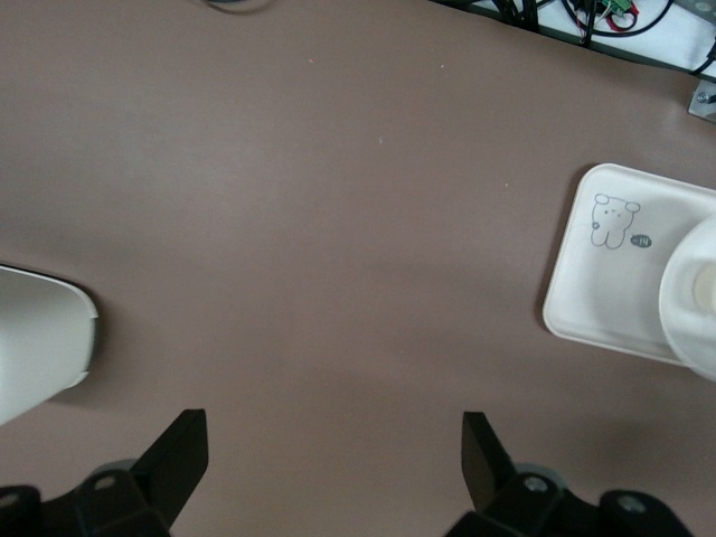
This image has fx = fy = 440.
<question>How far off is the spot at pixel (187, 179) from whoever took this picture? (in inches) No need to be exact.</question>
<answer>The camera is 20 in from the spot at pixel (187, 179).</answer>
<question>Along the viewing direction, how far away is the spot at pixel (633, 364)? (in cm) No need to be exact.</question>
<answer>It's 57 cm away.</answer>
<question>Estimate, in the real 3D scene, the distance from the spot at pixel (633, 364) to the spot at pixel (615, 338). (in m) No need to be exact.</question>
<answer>0.05 m</answer>
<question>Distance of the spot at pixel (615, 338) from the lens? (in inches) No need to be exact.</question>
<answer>Roughly 22 in from the viewpoint.</answer>
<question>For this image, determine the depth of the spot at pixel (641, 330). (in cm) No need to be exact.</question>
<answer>Approximately 56 cm.</answer>
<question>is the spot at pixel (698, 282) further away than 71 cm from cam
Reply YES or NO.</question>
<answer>NO</answer>
